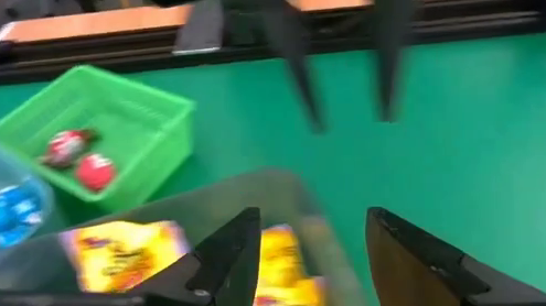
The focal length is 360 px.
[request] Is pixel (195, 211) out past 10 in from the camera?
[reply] Nope.
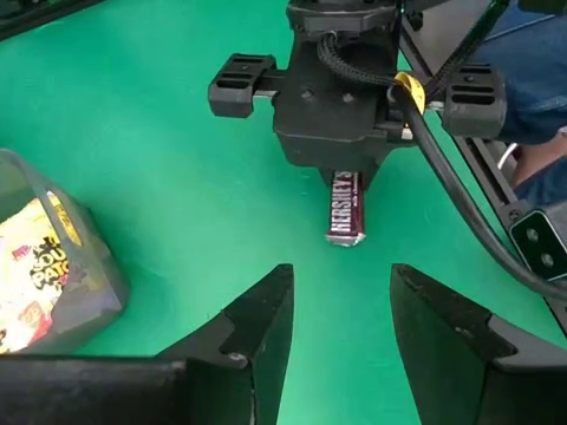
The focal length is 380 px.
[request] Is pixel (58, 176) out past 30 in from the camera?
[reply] Nope.
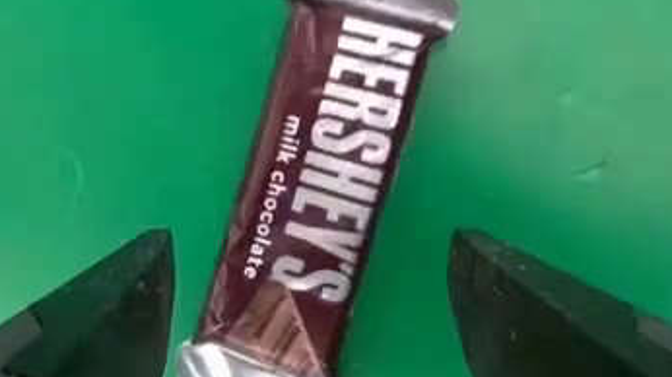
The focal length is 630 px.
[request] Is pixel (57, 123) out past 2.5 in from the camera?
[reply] Yep.
